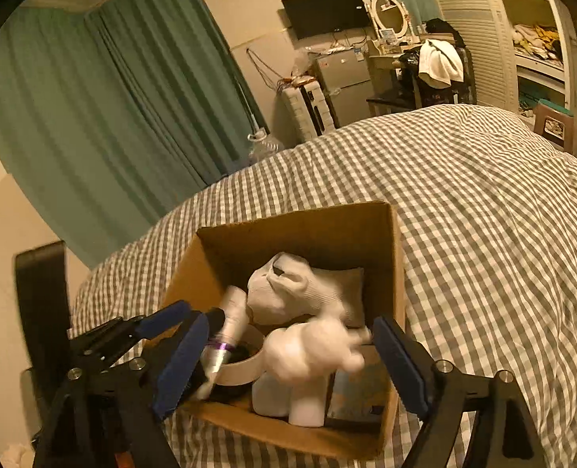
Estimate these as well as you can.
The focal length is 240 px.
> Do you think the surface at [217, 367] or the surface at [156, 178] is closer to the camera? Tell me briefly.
the surface at [217, 367]
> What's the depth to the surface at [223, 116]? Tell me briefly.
The depth is 200 centimeters.
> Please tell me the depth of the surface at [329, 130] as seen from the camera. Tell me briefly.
181 centimeters, roughly.
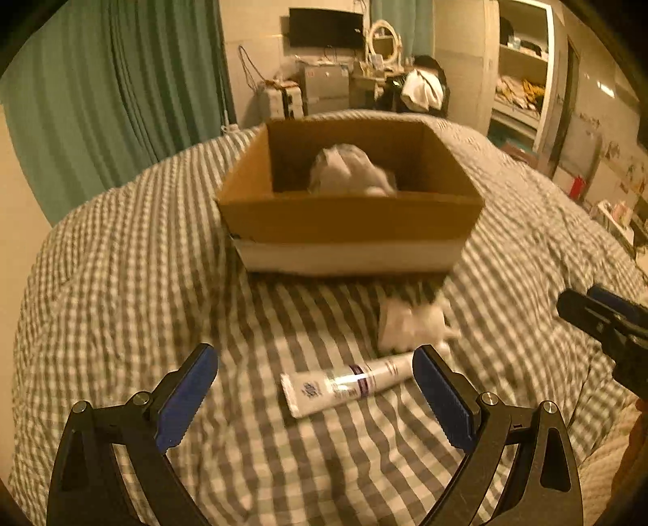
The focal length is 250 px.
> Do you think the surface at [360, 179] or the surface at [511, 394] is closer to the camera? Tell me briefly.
the surface at [511, 394]
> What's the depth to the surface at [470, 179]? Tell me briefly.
The depth is 18 centimeters.
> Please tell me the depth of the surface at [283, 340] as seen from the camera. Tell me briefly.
20 centimeters, roughly.
